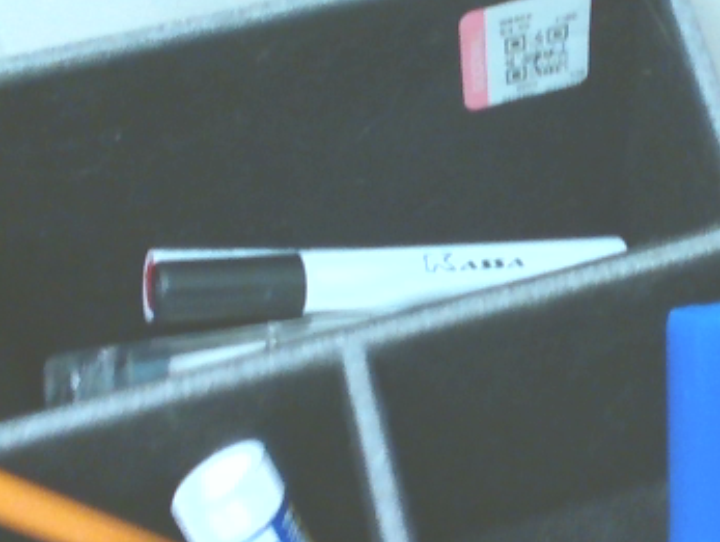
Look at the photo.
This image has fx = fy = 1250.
Q1. Range to the black-capped white pen seen at (374,281)?
(A) 656 mm
(B) 325 mm
A1. B

Q2. What depth would a depth sensor at the camera report for the point at (393,55)?
(A) 2009 mm
(B) 1069 mm
(C) 569 mm
(D) 303 mm
A2. D

Q3. Please compute the straight-line distance between the point at (303,397) and the black-capped white pen seen at (374,281).
(A) 64 mm
(B) 108 mm
A3. A

Q4. how far the point at (499,345) from the point at (393,55)
(A) 78 mm
(B) 131 mm
A4. A

Q5. Tell me the distance between the camera and the point at (285,38).
(A) 429 mm
(B) 291 mm
A5. B

Q6. What's the depth of the point at (499,345) in this frame?
(A) 452 mm
(B) 272 mm
(C) 164 mm
A6. B

